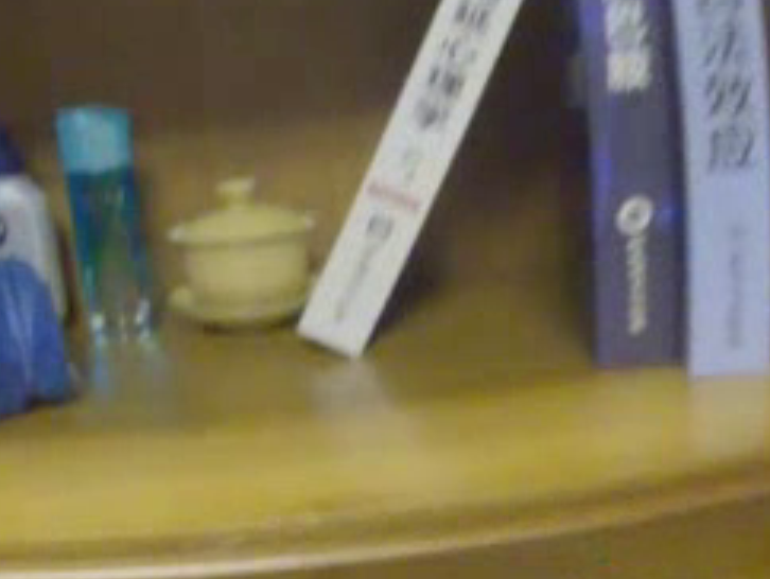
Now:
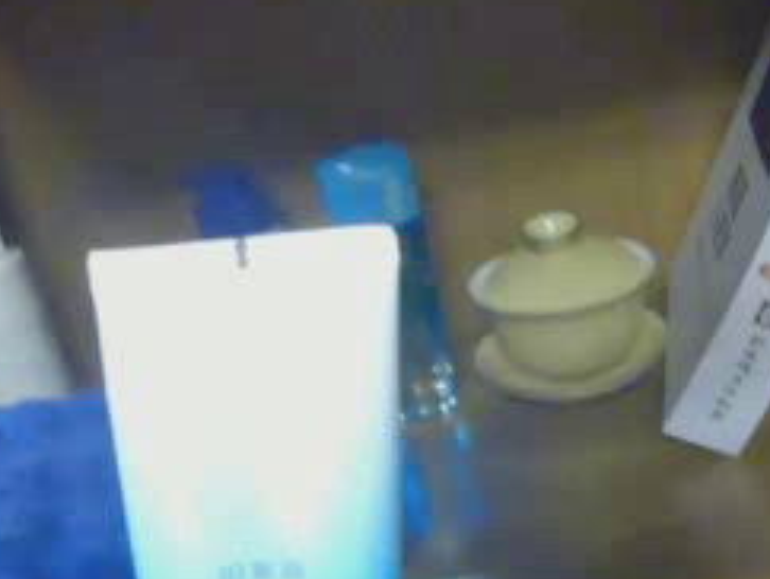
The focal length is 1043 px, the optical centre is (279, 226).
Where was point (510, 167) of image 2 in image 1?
[225, 154]
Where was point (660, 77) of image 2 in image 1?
[358, 96]
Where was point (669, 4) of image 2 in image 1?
[360, 38]
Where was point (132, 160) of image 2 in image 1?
out of view
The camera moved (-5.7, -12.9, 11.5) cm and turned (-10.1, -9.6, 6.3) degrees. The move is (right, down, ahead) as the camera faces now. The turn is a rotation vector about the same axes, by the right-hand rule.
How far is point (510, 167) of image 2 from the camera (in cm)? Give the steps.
Match in image 1: (225, 154)
Lens distortion: too large to triangulate
Depth by eye ~ 50.8 cm
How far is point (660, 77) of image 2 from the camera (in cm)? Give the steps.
Match in image 1: (358, 96)
Lens distortion: too large to triangulate
Depth by eye ~ 48.3 cm
